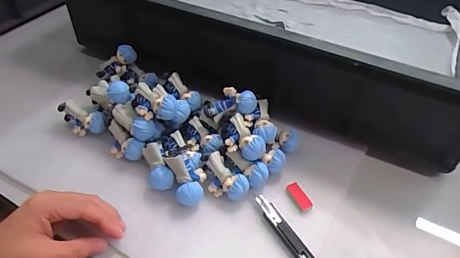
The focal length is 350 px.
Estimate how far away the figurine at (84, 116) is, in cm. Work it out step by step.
Opposite edges: (57, 109), (106, 127)
Actual span ≈ 6.6 cm
Span in pixels = √((106 − 57)² + (127 − 109)²) = 52 px
Distance = focal length × actual span / span in pixels = 350 × 6.6 / 52 = 44.4 cm
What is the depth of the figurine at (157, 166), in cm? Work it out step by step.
Opposite edges: (153, 142), (163, 190)
Actual span ≈ 5.6 cm
Span in pixels = √((163 − 153)² + (190 − 142)²) = 49 px
Distance = focal length × actual span / span in pixels = 350 × 5.6 / 49 = 40.0 cm
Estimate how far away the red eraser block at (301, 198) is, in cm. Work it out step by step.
Opposite edges: (289, 183), (309, 209)
Actual span ≈ 3.6 cm
Span in pixels = √((309 − 289)² + (209 − 183)²) = 33 px
Distance = focal length × actual span / span in pixels = 350 × 3.6 / 33 = 38.2 cm
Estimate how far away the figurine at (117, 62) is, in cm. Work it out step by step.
Opposite edges: (96, 75), (138, 75)
Actual span ≈ 6.1 cm
Span in pixels = 138 − 96 = 42 px
Distance = focal length × actual span / span in pixels = 350 × 6.1 / 42 = 50.8 cm
